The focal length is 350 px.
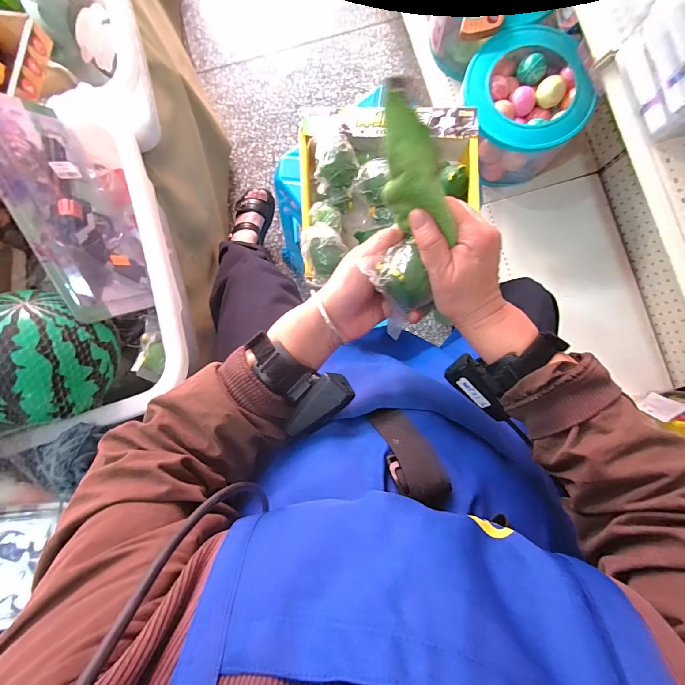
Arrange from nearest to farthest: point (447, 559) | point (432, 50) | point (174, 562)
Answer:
1. point (447, 559)
2. point (174, 562)
3. point (432, 50)

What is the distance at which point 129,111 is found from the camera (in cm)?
47.5

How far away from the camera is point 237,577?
0.579 ft

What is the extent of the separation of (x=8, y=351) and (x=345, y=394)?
1.088ft

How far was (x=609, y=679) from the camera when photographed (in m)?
0.14

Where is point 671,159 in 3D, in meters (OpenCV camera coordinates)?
(0.462, -0.257, 0.487)

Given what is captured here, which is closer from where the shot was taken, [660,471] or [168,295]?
[660,471]

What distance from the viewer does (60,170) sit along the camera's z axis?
405mm

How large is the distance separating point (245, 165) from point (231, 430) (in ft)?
3.56

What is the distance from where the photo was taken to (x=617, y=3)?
1.644ft

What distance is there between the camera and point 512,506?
10.43 inches

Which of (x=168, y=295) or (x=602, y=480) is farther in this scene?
(x=168, y=295)

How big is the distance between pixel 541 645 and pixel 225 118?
4.646 ft

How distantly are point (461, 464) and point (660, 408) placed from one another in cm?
67.6

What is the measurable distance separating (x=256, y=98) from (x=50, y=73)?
0.74 metres

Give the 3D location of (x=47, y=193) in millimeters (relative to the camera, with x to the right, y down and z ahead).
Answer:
(-335, -170, 394)

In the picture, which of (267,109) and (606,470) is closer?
(606,470)

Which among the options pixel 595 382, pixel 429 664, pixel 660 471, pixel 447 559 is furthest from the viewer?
pixel 595 382

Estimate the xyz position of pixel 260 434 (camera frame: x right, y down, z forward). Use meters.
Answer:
(-0.071, 0.080, 0.299)

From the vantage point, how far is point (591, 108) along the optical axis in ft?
2.63

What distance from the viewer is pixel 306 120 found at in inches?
21.93

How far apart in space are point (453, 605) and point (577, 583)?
0.243 ft

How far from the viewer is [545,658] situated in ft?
0.47
